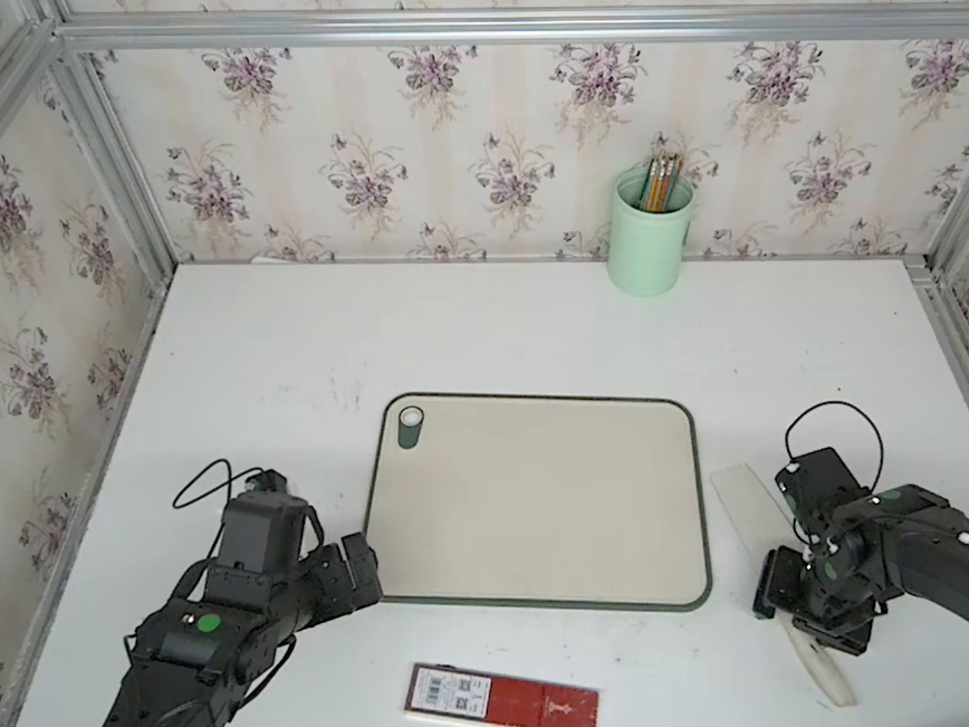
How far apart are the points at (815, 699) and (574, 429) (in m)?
0.399
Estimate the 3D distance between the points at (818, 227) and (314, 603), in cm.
91.7
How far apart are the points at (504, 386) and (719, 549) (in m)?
0.345
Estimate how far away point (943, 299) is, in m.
1.249
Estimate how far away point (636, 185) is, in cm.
115.0
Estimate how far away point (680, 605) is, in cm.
88.8
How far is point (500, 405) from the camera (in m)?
1.050
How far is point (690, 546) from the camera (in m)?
0.930
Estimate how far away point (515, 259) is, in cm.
126.3
